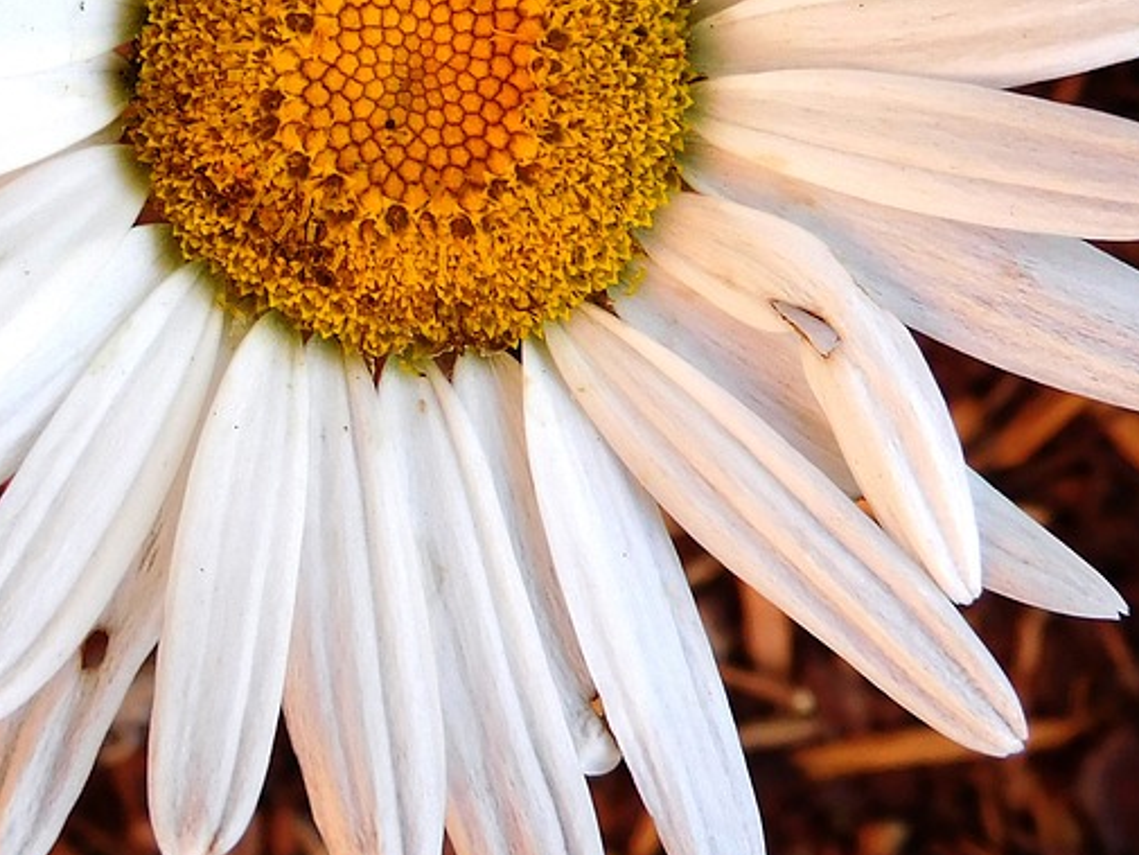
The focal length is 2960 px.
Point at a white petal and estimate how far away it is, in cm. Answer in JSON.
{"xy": [508, 741], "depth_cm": 12.4}
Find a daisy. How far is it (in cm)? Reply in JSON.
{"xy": [425, 66], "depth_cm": 12.4}
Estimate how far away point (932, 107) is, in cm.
11.9
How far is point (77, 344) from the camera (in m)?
0.124
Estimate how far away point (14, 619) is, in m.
0.116
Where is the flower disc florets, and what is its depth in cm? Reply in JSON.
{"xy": [413, 80], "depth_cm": 12.4}
